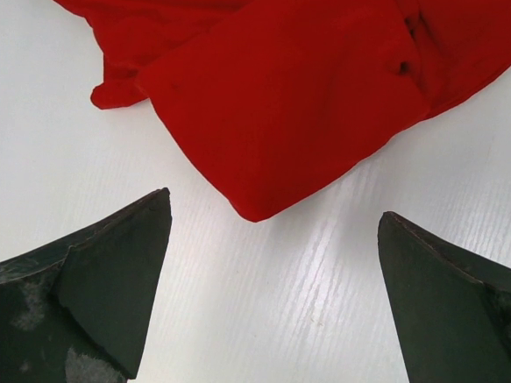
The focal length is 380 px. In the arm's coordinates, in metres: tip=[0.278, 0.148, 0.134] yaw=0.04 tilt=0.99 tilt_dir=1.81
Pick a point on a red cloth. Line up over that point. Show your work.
Red cloth: pixel (291, 59)
Going straight down, the gripper lands at: (320, 212)
Offset right in the picture ≈ -0.012 m
Offset up in the picture ≈ 0.096 m
Picture right, in the arm's axes = (cos(yaw), sin(yaw)) = (cos(0.04), sin(0.04)) = (0.999, 0.040)
Picture up, in the arm's axes = (-sin(yaw), cos(yaw)) = (-0.040, 0.999)
Move = offset right × picture right + offset up × picture up = -0.012 × (0.999, 0.040) + 0.096 × (-0.040, 0.999) = (-0.016, 0.095) m
Target = tip + move = (0.278, 0.148) + (-0.016, 0.095) = (0.262, 0.243) m
Length of the move = √((-0.016)² + 0.095²) = 0.096 m
Lined up before the move (within 0.02 m)? 0.096 ≥ 0.02, so no
